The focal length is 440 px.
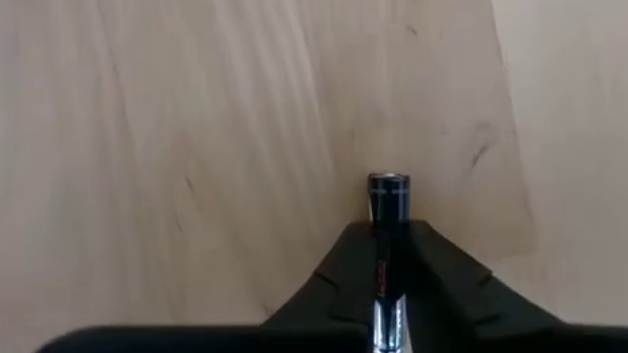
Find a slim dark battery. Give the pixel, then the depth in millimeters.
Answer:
(387, 204), 93 millimeters

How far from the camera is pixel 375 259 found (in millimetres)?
82

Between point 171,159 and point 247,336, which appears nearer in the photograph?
point 247,336

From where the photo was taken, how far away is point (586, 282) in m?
0.096

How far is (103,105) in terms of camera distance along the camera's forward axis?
93 mm

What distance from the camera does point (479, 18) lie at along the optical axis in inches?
3.56

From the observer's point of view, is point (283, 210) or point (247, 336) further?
point (283, 210)

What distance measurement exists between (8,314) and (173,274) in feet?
0.116

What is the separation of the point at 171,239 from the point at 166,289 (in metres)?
0.011

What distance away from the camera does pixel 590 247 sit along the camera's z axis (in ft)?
0.312

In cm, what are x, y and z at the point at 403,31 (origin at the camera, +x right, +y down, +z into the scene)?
(1.9, -3.1, 9.1)

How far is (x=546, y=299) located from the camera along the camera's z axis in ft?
0.317

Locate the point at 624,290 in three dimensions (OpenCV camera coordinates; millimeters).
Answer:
(72, 27, 96)

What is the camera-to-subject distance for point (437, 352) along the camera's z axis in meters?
0.071

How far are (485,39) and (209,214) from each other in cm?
7.0

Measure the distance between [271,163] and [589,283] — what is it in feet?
0.254

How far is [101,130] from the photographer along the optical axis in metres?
0.094
